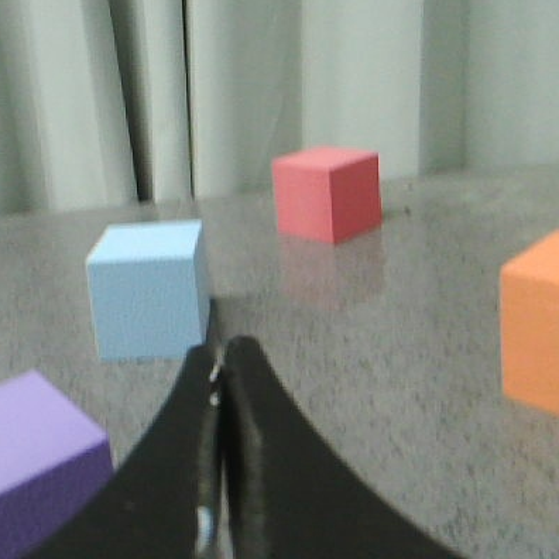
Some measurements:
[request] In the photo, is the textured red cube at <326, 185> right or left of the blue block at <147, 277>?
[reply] Right
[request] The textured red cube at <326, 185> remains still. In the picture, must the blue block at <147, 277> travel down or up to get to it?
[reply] Up
